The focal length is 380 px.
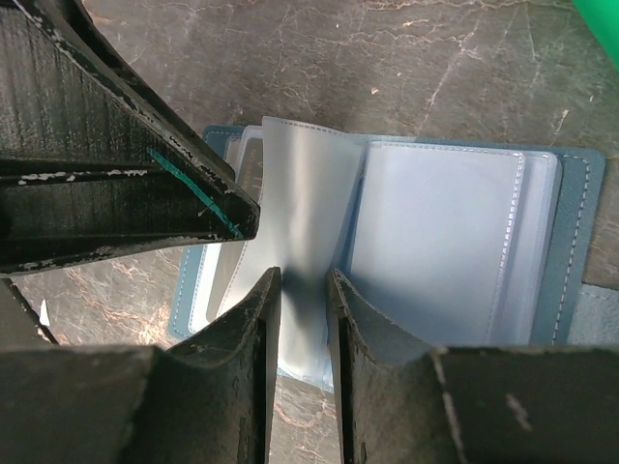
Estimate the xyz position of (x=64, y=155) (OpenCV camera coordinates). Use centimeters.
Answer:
(-6.3, -2.0, 9.7)

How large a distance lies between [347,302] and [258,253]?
0.214ft

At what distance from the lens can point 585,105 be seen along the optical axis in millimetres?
120

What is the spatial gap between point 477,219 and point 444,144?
0.030 metres

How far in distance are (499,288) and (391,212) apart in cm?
4.5

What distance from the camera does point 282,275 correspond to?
0.155 metres

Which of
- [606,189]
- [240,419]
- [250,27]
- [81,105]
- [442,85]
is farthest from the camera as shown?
[250,27]

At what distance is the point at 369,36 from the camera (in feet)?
0.496

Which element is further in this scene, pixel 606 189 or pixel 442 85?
pixel 442 85

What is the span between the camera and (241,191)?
124 millimetres

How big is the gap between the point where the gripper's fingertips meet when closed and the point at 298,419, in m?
0.064

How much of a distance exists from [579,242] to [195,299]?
160 mm

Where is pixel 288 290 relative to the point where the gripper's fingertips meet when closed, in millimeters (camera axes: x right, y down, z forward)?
(-6, 6, 5)

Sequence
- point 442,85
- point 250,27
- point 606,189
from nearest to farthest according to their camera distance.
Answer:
point 606,189
point 442,85
point 250,27

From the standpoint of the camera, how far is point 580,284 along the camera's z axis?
0.120m

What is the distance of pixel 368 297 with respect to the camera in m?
0.145

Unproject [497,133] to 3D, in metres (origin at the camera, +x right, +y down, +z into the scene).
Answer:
(0.066, -0.035, 0.131)

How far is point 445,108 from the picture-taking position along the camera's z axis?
0.138 meters

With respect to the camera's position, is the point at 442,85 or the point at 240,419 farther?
the point at 442,85

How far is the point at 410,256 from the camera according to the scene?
139mm

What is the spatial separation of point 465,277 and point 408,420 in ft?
0.321

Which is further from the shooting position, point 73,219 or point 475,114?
point 475,114

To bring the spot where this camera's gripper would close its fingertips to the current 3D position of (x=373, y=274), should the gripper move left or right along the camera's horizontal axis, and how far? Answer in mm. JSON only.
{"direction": "right", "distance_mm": 27}

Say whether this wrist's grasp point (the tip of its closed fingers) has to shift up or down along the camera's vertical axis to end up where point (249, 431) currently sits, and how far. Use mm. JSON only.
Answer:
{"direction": "down", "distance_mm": 19}

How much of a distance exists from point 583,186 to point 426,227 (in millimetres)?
50

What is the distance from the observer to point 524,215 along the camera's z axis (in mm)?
125

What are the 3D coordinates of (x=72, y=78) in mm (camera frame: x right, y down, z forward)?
(-57, -37, 91)
